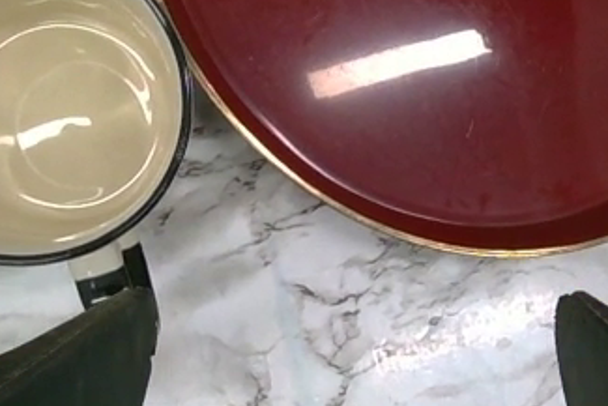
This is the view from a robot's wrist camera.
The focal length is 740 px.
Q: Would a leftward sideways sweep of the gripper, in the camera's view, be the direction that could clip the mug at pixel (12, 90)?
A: yes
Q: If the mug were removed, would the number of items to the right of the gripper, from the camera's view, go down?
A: no
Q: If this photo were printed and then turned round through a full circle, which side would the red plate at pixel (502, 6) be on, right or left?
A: right
